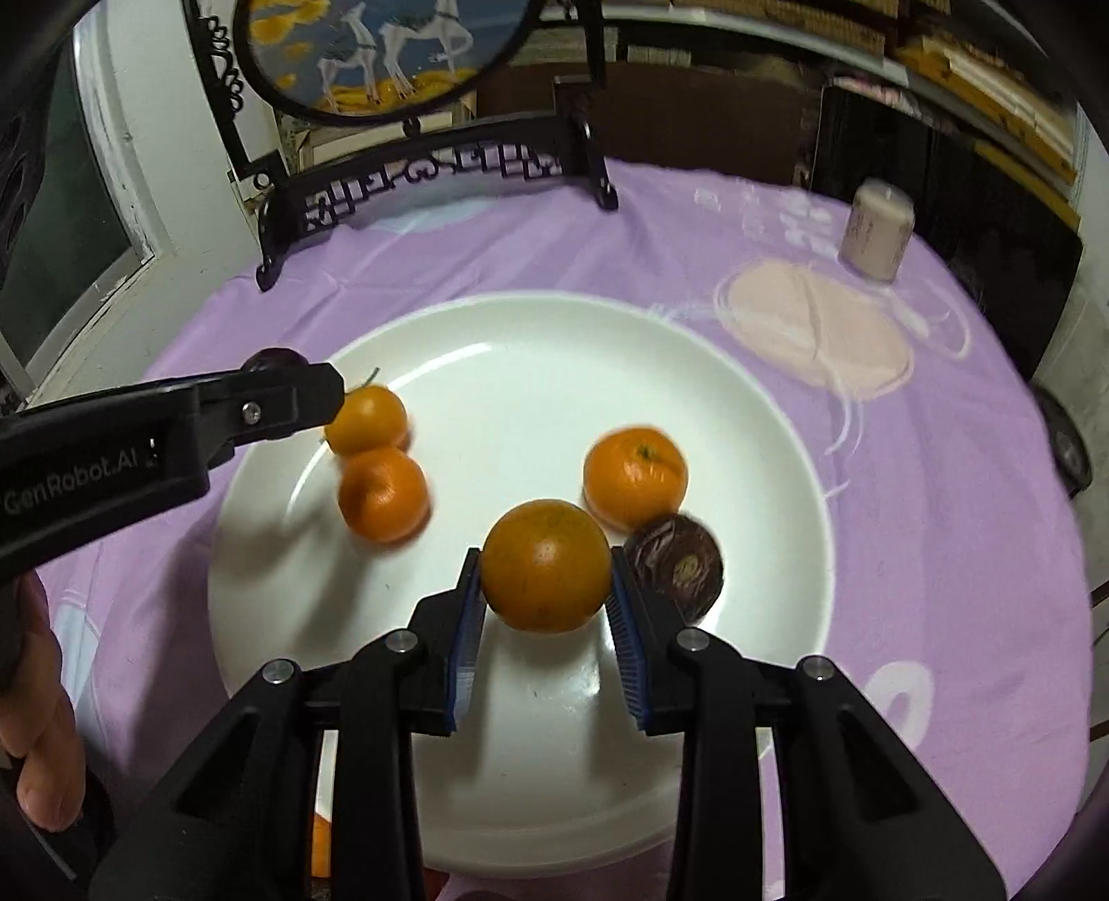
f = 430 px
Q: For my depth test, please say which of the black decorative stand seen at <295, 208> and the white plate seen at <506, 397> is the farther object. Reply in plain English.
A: Of the black decorative stand seen at <295, 208> and the white plate seen at <506, 397>, the camera is farther from the black decorative stand.
